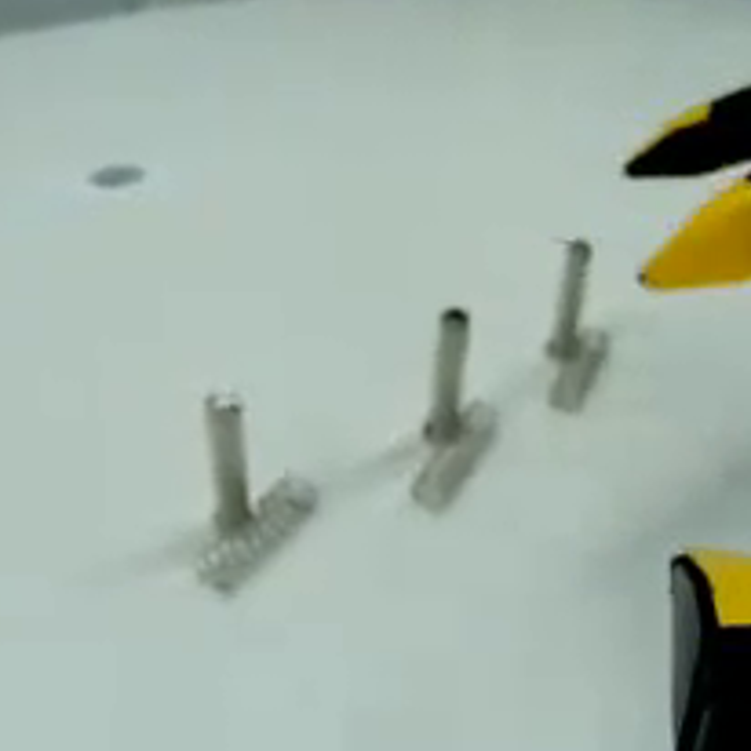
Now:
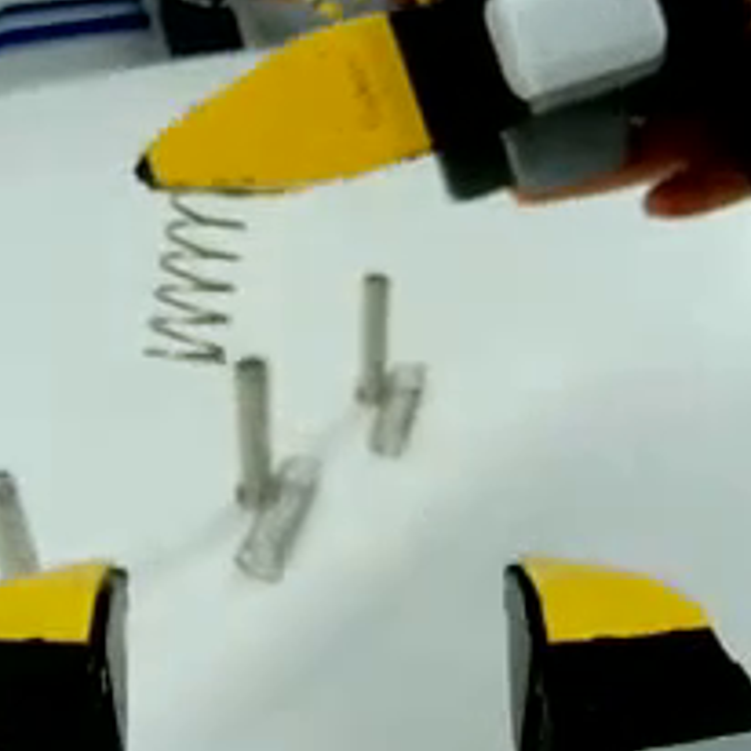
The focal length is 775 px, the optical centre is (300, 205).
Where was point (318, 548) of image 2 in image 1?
[489, 490]
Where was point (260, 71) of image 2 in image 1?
moved
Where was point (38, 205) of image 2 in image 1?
[272, 120]
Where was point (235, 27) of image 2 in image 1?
out of view
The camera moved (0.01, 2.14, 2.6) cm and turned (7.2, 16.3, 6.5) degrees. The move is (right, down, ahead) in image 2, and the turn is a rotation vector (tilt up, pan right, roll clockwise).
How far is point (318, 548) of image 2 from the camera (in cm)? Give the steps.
Match in image 1: (489, 490)
Lens distortion: too large to triangulate
Estimated depth ≈ 24.7 cm
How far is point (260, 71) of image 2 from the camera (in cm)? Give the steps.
Match in image 1: it moved, so can't triangulate
Estimated depth ≈ 13.0 cm
